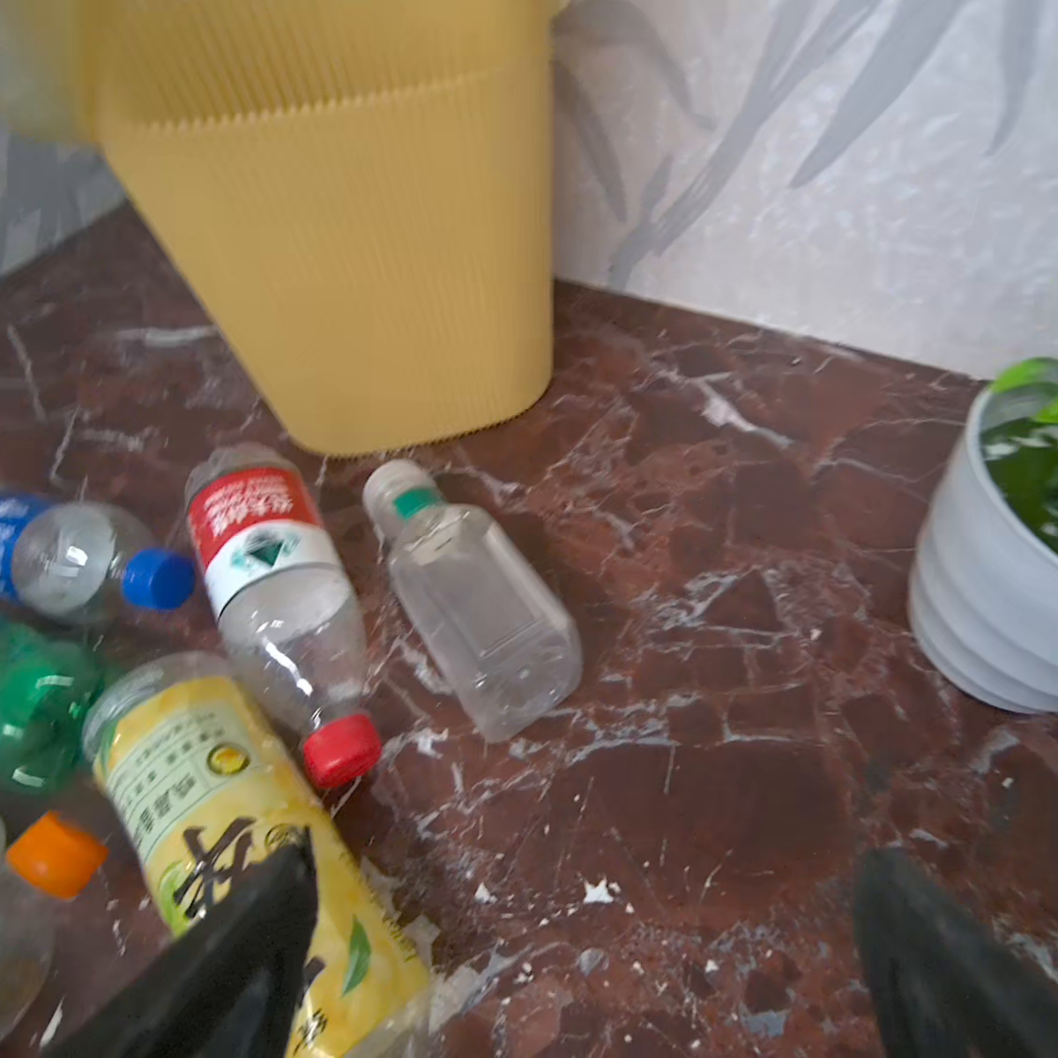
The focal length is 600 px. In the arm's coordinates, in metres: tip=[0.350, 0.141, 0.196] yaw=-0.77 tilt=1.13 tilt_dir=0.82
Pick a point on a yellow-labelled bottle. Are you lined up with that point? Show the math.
Yellow-labelled bottle: pixel (212, 778)
Where the gripper would land if lowered vertically: (589, 971)
Error right in the picture ≈ -0.144 m
Error up in the picture ≈ 0.055 m
Picture right, in the arm's axes = (cos(yaw), sin(yaw)) = (cos(-0.77), sin(-0.77)) = (0.718, -0.696)
Picture up, in the arm's axes = (-sin(yaw), cos(yaw)) = (0.696, 0.718)
Move = error right × picture right + error up × picture up = -0.144 × (0.718, -0.696) + 0.055 × (0.696, 0.718) = (-0.065, 0.140) m
Goal = tip + move = (0.350, 0.141) + (-0.065, 0.140) = (0.285, 0.281) m
Distance to move = √((-0.065)² + 0.140²) = 0.154 m
Lined up (within 0.02 m)? 0.154 ≥ 0.02, so no
